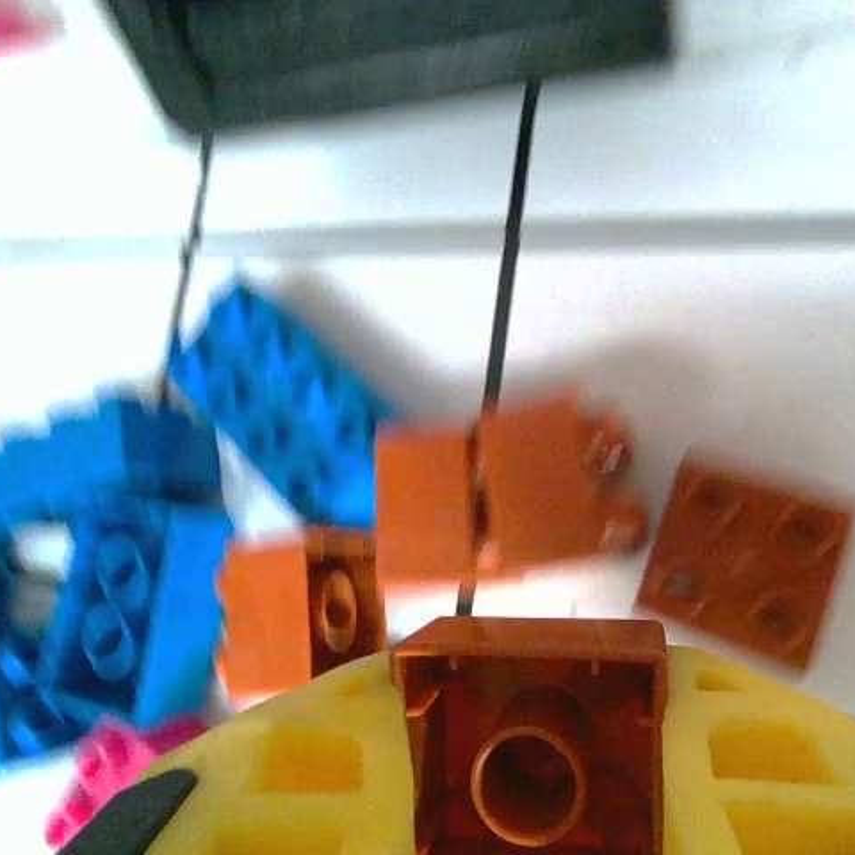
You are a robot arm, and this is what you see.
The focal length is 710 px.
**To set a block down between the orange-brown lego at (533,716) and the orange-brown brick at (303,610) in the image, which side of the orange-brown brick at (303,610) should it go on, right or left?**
Right.

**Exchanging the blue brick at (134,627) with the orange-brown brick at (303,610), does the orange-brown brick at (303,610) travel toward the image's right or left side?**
Left.

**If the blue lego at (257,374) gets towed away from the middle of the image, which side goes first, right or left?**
Left.

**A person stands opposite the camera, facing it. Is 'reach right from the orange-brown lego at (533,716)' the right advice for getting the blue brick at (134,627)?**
Yes.

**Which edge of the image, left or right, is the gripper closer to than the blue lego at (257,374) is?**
Right.

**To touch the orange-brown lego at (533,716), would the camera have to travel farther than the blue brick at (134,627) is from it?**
No.

